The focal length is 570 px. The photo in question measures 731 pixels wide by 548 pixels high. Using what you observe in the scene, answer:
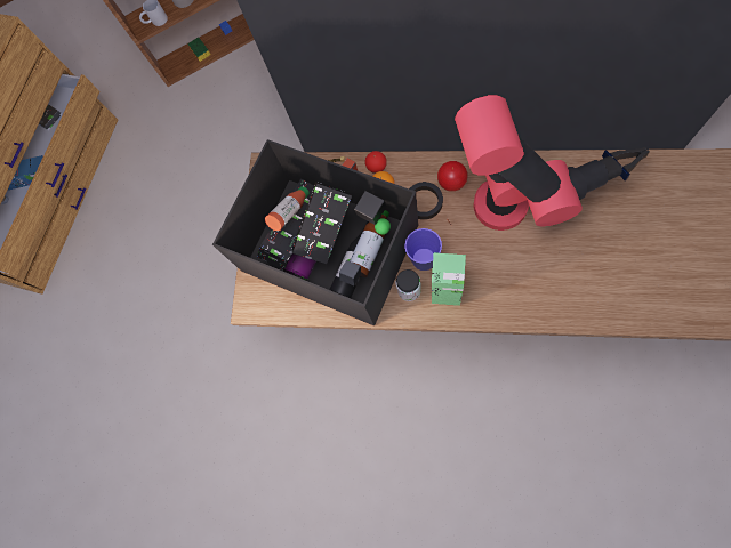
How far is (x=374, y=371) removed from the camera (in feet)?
7.107

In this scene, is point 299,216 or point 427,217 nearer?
point 299,216

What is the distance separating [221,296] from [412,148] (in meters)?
0.986

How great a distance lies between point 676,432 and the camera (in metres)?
1.984

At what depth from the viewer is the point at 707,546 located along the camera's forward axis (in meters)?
1.876

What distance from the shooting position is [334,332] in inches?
87.70

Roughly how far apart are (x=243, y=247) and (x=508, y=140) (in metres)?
0.750

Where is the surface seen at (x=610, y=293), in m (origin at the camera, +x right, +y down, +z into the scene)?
(0.616, 0.050, 1.425)

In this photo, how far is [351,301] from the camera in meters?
1.275

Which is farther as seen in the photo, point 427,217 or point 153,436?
point 153,436

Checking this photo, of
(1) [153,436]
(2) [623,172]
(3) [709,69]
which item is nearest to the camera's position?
(2) [623,172]

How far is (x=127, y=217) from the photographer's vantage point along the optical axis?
2.481m

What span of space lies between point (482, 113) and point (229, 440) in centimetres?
159.9

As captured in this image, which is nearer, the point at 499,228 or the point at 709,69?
the point at 499,228

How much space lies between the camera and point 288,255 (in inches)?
54.40

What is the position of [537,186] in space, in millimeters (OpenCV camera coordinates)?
(375, -191, 1236)

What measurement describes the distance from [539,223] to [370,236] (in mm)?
407

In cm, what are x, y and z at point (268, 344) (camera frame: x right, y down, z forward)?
(-38.2, 27.8, 224.5)

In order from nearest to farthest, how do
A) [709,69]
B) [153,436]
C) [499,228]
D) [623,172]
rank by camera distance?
[623,172] < [499,228] < [709,69] < [153,436]

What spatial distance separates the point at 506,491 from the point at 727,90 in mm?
1517

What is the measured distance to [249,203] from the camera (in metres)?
1.441

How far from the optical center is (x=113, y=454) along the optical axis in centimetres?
219.1

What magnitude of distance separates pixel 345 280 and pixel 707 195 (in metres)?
0.963
